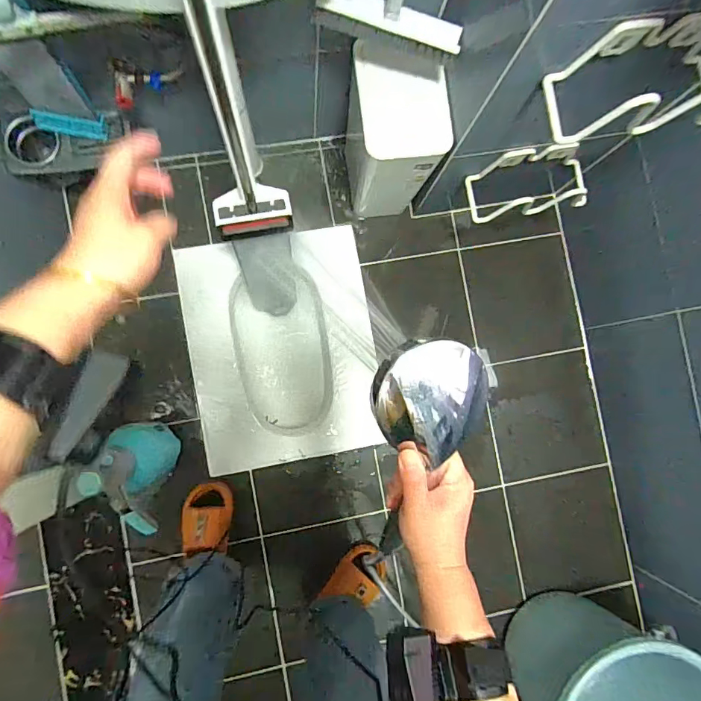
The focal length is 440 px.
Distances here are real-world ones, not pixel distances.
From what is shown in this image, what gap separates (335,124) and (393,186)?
8.17 inches

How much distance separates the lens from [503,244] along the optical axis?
3.873 ft

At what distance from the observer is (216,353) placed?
105.5cm

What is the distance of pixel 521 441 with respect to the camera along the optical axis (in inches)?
44.05

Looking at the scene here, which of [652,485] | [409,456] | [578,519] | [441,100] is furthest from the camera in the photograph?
[578,519]

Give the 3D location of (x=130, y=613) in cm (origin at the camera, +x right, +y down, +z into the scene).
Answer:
(-49.0, 58.4, 96.8)

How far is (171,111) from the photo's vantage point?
0.940m

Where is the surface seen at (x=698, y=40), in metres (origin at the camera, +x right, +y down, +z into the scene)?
(0.453, -0.403, 0.589)

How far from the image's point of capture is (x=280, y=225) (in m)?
0.805

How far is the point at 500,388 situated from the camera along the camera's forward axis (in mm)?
1102

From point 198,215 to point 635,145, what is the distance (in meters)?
0.949

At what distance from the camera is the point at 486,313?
4.148 feet

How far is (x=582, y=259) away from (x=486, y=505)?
64.4 cm

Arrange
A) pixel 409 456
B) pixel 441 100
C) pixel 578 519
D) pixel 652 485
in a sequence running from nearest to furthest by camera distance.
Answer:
pixel 409 456
pixel 441 100
pixel 652 485
pixel 578 519

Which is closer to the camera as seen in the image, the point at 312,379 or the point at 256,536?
the point at 256,536

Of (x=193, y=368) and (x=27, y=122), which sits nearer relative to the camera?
(x=27, y=122)

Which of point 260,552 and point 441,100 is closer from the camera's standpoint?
point 441,100

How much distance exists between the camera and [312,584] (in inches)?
44.90

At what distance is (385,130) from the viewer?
2.549 ft

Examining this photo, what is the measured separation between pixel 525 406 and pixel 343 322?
0.502m

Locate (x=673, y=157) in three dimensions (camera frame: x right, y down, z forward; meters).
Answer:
(0.596, -0.356, 0.832)

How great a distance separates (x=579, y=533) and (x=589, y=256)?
0.694 meters

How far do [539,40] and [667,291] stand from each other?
57.6 centimetres
